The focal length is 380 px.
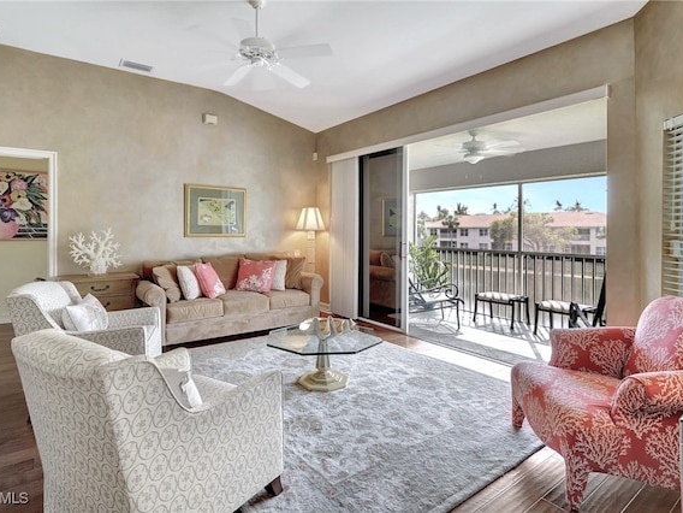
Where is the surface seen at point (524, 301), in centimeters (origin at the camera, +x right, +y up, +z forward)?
(238, -59, 500)

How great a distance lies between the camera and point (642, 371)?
2.03m

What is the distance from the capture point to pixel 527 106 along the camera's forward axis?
337cm

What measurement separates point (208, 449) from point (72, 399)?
0.50 metres

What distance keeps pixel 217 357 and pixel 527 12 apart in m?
3.90

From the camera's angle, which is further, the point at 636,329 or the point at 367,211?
the point at 367,211

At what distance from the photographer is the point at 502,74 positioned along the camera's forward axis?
141 inches

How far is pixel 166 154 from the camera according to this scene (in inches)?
187

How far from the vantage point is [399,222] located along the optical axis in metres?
4.73

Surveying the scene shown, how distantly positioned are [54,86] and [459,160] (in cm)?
561

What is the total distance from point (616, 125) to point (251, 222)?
4.23 meters

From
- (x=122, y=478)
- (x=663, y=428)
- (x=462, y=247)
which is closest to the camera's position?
(x=122, y=478)

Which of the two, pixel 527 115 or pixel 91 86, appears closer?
pixel 527 115

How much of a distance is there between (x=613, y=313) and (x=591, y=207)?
2679 mm

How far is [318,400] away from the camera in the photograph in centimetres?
277

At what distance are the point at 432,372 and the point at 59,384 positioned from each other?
9.32ft

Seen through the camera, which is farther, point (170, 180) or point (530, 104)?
point (170, 180)

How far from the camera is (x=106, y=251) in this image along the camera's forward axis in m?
4.25

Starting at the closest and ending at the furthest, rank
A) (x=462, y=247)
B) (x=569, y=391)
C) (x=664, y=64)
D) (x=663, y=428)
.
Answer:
1. (x=663, y=428)
2. (x=569, y=391)
3. (x=664, y=64)
4. (x=462, y=247)

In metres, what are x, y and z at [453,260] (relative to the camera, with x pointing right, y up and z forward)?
(1.92, -0.07, 6.55)

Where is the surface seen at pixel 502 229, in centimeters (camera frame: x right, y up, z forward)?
(251, 42, 601)

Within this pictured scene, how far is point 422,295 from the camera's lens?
5301 mm

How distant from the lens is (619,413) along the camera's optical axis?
167 cm
